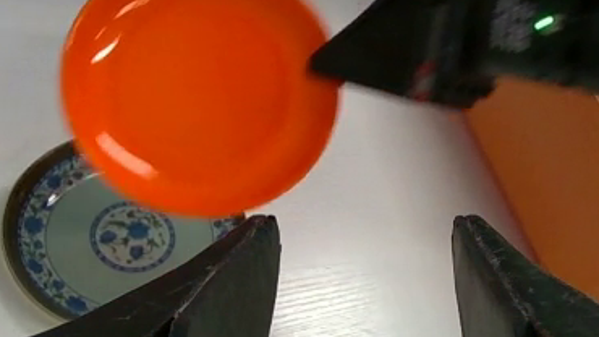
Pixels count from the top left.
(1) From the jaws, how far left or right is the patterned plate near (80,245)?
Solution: 18.8 centimeters to the left.
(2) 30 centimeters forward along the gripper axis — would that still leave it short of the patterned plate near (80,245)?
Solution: Nope.
